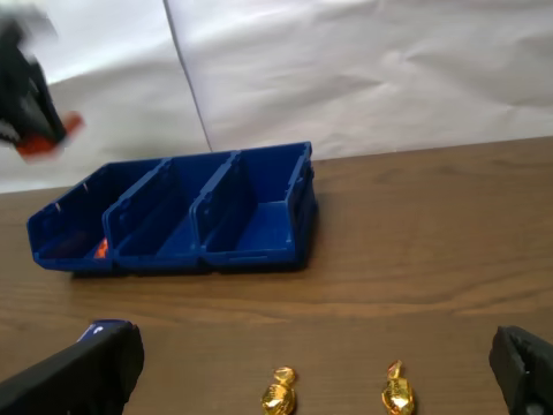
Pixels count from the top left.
To extend this photo's scene beyond the gold-wrapped candy near (398, 397), continuing away from the gripper, should I add canvas on the left or right edge?
Right
Which edge of the gold-wrapped candy near (398, 397), left or right as the camera sees it, should a person grab to hold it at the end farthest from the gripper?
Right
